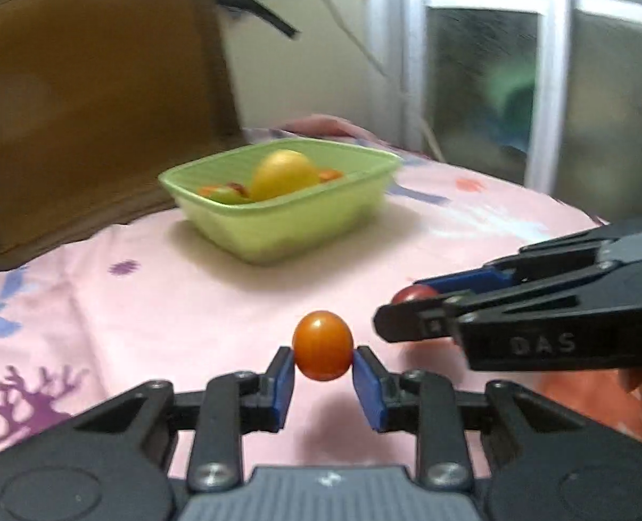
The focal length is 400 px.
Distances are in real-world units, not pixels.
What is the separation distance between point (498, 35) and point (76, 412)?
2.169ft

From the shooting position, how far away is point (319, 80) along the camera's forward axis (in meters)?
0.60

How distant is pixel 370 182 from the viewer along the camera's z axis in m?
0.31

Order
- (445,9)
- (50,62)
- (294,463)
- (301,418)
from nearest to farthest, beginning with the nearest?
(294,463) < (301,418) < (50,62) < (445,9)

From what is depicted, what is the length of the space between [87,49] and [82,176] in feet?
0.52

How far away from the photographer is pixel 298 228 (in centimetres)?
28.5

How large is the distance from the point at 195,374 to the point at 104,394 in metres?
0.05

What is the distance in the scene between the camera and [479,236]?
0.31 metres

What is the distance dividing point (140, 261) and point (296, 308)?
156mm

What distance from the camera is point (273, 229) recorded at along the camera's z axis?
271 mm

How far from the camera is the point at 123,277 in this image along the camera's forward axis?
28.9cm

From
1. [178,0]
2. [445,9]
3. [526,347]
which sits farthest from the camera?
[445,9]

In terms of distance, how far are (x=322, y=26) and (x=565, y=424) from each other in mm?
648

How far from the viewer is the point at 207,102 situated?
48.4cm

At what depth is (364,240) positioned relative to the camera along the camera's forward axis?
0.32 meters

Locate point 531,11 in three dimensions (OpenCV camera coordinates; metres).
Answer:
(0.298, -0.357, 0.425)

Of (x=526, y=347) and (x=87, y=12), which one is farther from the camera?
(x=87, y=12)

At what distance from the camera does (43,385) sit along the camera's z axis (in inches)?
7.27

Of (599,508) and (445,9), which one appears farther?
(445,9)

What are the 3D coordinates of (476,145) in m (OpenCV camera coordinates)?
(0.261, -0.195, 0.613)

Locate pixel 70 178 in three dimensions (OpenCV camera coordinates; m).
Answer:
(-0.305, -0.100, 0.405)

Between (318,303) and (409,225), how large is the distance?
13.1 cm

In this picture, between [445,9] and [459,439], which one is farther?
[445,9]
